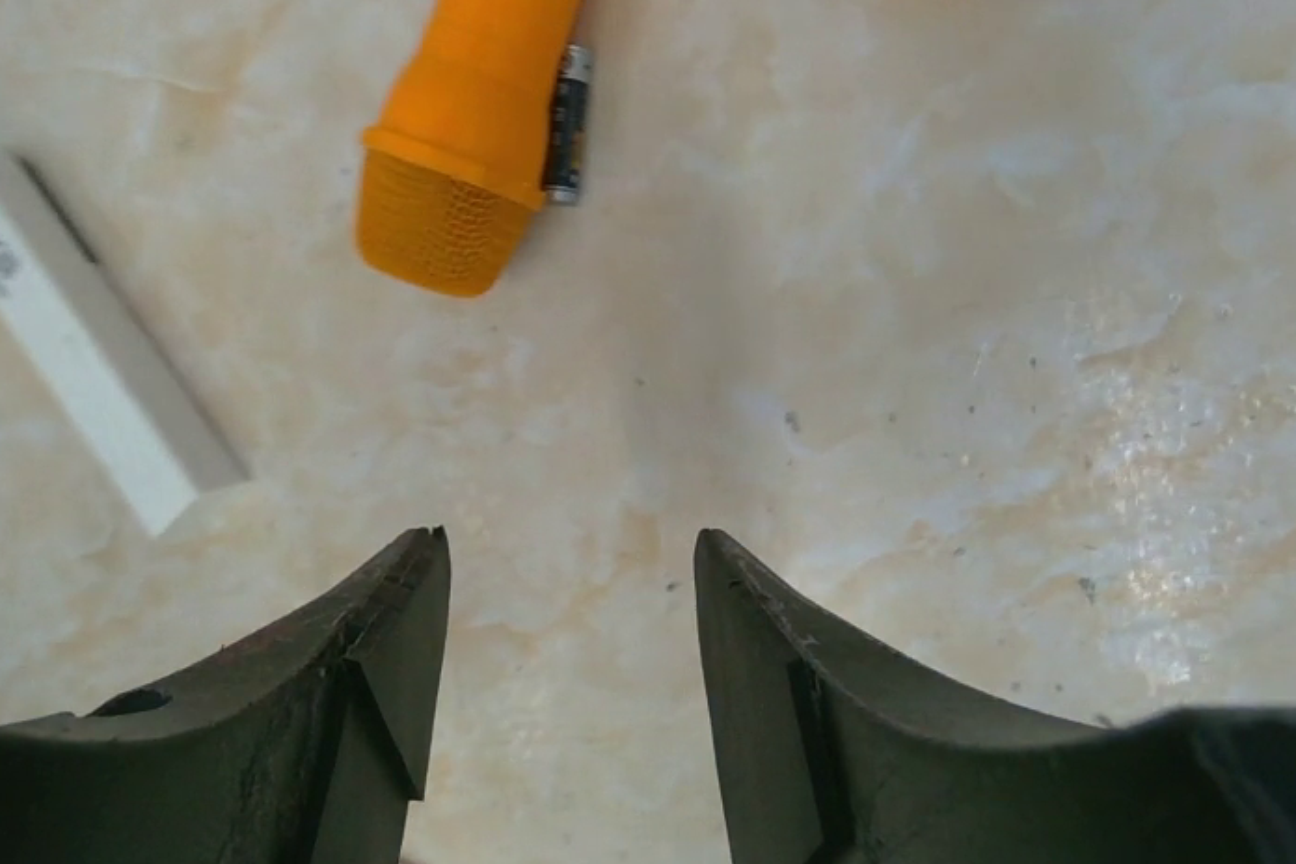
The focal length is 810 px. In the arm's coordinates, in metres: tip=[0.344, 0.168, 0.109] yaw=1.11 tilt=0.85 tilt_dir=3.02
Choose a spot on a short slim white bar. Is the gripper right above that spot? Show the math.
Short slim white bar: pixel (77, 337)
Spot straight below the gripper: (681, 482)
Offset right in the image ≈ -0.200 m
Offset up in the image ≈ 0.041 m
Image right, in the arm's axes = (cos(yaw), sin(yaw)) = (cos(1.11), sin(1.11)) = (0.445, 0.896)
Image up, in the arm's axes = (-sin(yaw), cos(yaw)) = (-0.896, 0.445)
Move = offset right × image right + offset up × image up = -0.200 × (0.445, 0.896) + 0.041 × (-0.896, 0.445) = (-0.126, -0.161) m
Target = tip + move = (0.344, 0.168) + (-0.126, -0.161) = (0.218, 0.007) m
Distance to move = √((-0.126)² + (-0.161)²) = 0.204 m
Lined up (within 0.02 m)? 0.204 ≥ 0.02, so no
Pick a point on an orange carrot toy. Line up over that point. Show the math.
Orange carrot toy: pixel (477, 112)
Spot straight below the gripper: (681, 482)
Offset right in the image ≈ -0.042 m
Offset up in the image ≈ 0.094 m
Image right, in the arm's axes = (cos(yaw), sin(yaw)) = (cos(1.11), sin(1.11)) = (0.445, 0.896)
Image up, in the arm's axes = (-sin(yaw), cos(yaw)) = (-0.896, 0.445)
Move = offset right × image right + offset up × image up = -0.042 × (0.445, 0.896) + 0.094 × (-0.896, 0.445) = (-0.103, 0.004) m
Target = tip + move = (0.344, 0.168) + (-0.103, 0.004) = (0.241, 0.172) m
Distance to move = √((-0.103)² + 0.004²) = 0.103 m
Already lined up (within 0.02 m)? 0.103 ≥ 0.02, so no
